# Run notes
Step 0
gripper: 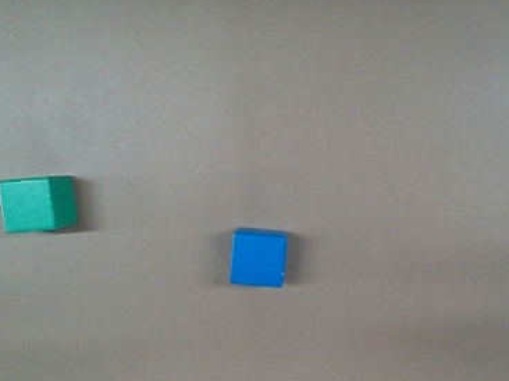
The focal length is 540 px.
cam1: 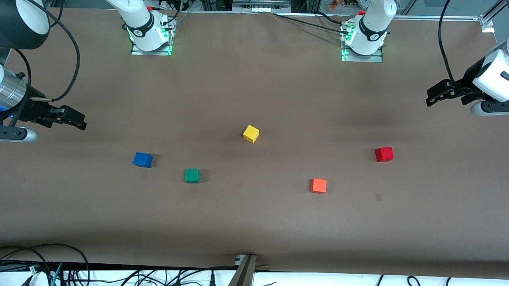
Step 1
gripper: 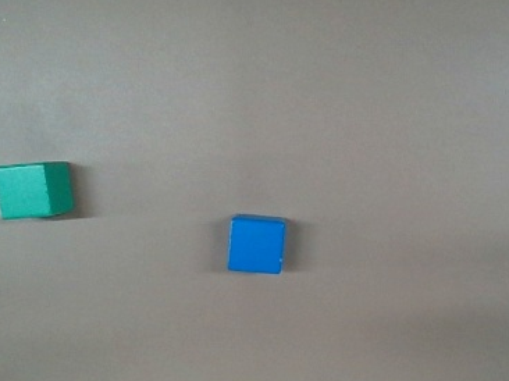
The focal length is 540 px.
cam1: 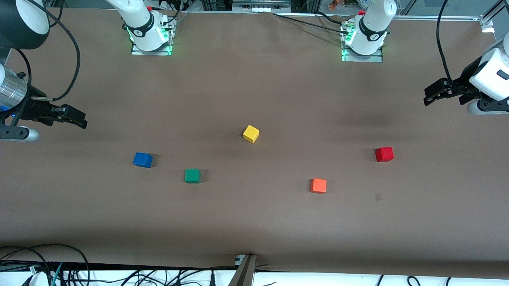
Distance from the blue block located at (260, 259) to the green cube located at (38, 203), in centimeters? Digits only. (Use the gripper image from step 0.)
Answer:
21.4
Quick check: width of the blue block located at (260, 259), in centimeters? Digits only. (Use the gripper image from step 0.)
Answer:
5.2
